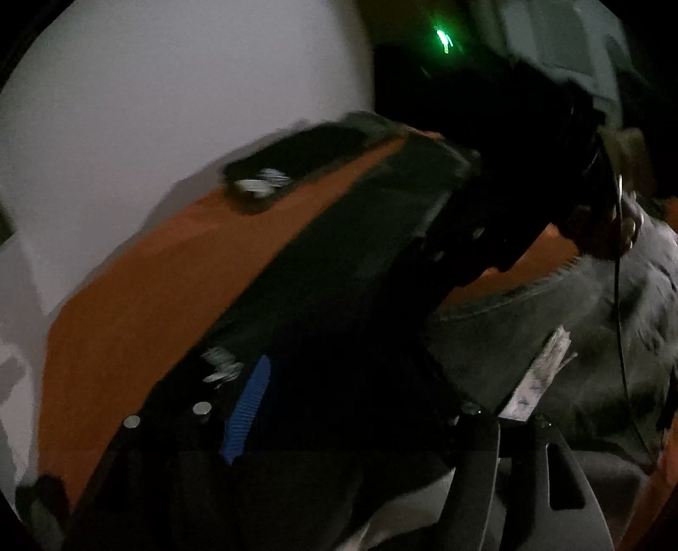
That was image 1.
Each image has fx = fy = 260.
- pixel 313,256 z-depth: 33.4 centimeters
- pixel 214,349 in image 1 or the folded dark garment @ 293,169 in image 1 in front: Pixel 214,349 in image 1
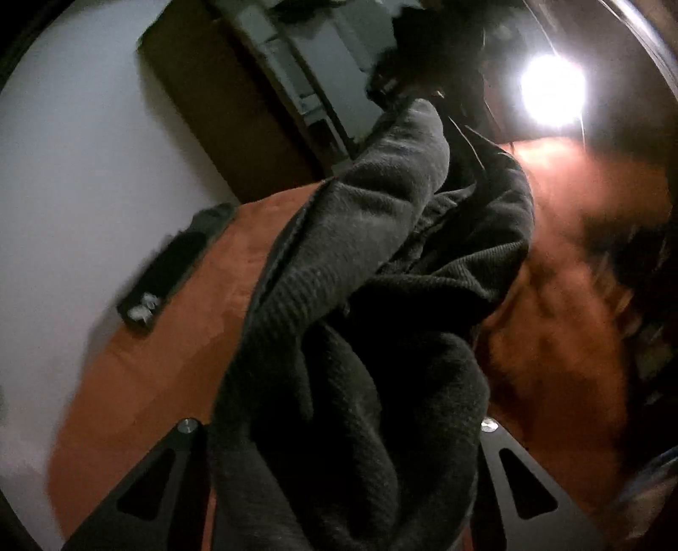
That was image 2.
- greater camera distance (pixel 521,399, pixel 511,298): Pixel 511,298
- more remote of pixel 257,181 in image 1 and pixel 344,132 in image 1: Pixel 344,132 in image 1
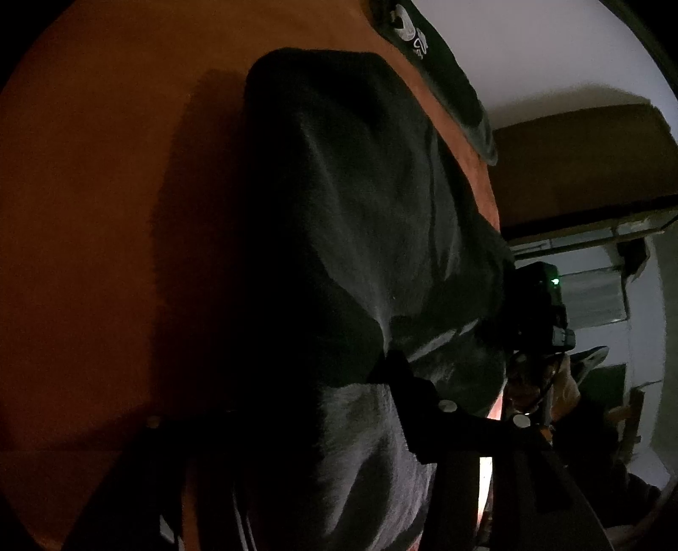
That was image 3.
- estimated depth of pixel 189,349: 10.4 centimeters
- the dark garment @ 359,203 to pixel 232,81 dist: 13.3 centimeters
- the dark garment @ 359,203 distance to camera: 13.4 centimeters
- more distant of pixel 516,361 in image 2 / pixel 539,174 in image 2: Pixel 539,174 in image 2
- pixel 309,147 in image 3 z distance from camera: 10.6 centimeters
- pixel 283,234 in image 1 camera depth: 45.4 centimeters
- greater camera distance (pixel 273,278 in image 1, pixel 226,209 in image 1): Pixel 226,209 in image 1
